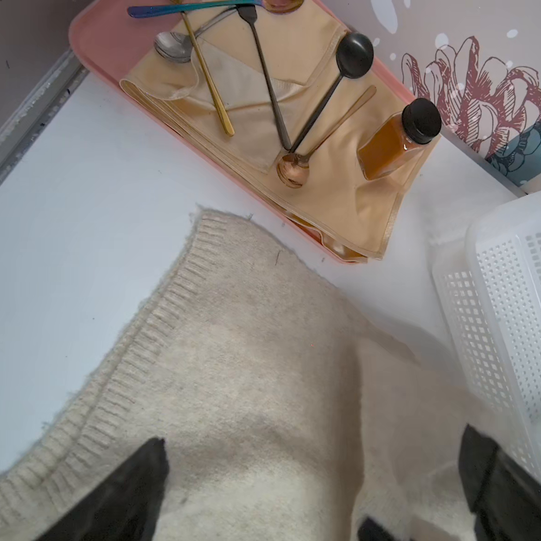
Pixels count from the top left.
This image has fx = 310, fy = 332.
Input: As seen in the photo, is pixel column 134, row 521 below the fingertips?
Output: Yes.
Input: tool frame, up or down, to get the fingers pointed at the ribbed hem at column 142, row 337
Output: Down.
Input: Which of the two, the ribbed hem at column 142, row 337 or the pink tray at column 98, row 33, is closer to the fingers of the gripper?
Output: The ribbed hem.
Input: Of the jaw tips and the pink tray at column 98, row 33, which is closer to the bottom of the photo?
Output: The jaw tips.
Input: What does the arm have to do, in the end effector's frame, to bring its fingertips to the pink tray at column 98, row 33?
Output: 22.0 cm left, then 14.8 cm up, then 32.2 cm forward.
